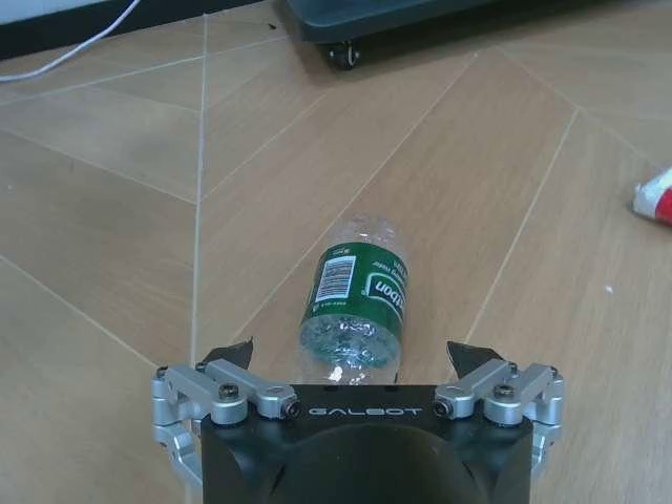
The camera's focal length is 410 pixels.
Depth estimate for point (511, 254), please.
~30.5 centimeters
Could you estimate how far point (313, 336) is from the camera?
~22.0 centimeters
For this image, is point (626, 311) less than 12 centimeters away from the camera? Return a boolean.
False
Is point (443, 146) less than 20 centimeters away from where the picture was taken? Return a boolean.
False
Distance of point (19, 20) from the lens?
~78.7 centimeters
